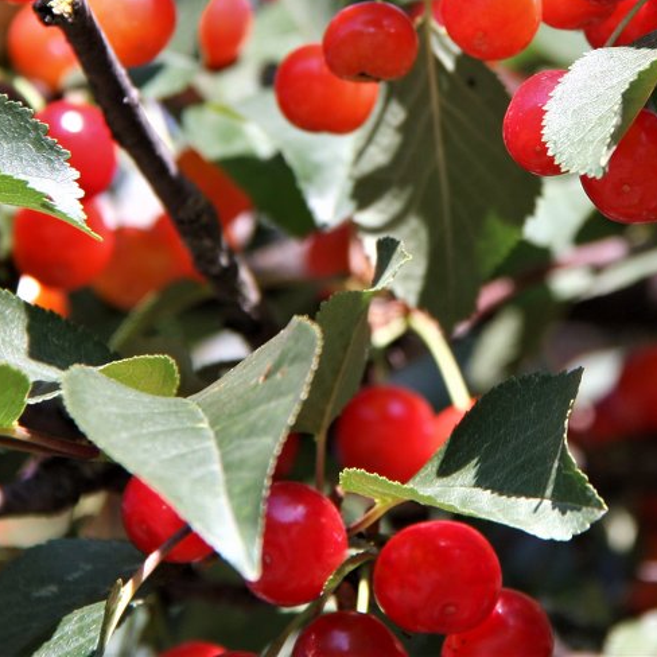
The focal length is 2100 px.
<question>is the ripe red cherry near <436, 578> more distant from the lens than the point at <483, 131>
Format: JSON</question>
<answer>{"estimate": false}</answer>
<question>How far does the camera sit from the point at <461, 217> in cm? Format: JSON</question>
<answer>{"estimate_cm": 42.4}</answer>
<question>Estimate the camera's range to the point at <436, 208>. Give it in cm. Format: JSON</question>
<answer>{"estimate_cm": 42.5}</answer>
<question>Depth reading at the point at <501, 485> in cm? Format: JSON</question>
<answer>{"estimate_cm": 32.4}</answer>
